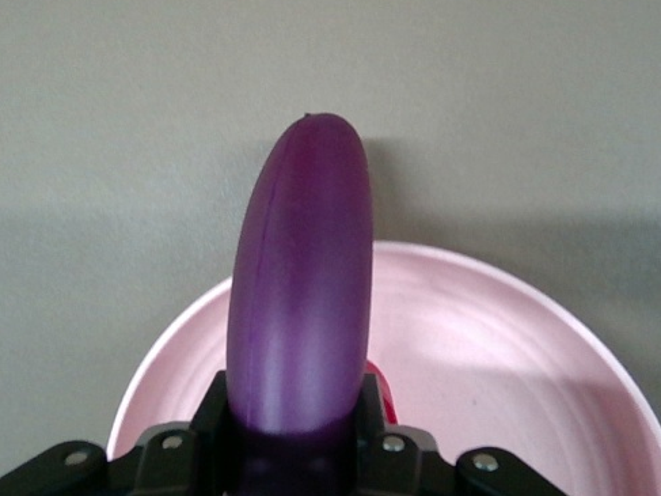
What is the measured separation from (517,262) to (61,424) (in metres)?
0.201

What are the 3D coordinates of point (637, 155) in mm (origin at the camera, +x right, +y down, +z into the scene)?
(112, -34, 190)

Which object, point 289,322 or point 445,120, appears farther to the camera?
point 445,120

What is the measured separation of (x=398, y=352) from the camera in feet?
0.655

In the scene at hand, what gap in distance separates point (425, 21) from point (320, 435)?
157mm

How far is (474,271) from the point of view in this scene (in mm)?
182

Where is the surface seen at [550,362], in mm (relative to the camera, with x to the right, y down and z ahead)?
(77, 40, 185)

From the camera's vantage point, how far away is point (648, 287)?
0.190m

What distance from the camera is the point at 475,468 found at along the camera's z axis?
0.109 meters

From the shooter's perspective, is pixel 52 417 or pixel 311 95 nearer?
pixel 311 95

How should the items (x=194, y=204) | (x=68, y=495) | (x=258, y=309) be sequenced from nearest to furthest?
1. (x=68, y=495)
2. (x=258, y=309)
3. (x=194, y=204)

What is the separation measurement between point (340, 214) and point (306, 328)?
0.098ft

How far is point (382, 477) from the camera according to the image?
0.103 meters

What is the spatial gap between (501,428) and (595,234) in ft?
0.259

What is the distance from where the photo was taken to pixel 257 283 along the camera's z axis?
0.126 m

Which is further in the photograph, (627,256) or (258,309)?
(627,256)

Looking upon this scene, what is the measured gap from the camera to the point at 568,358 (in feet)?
0.593

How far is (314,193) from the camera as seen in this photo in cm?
13.1

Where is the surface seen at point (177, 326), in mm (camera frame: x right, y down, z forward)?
(-57, 29, 197)

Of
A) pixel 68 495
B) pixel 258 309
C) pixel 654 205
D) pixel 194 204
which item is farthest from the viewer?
pixel 194 204

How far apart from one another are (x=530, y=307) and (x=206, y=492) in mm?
117

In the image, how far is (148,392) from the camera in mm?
200

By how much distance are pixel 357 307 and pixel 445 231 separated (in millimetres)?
85
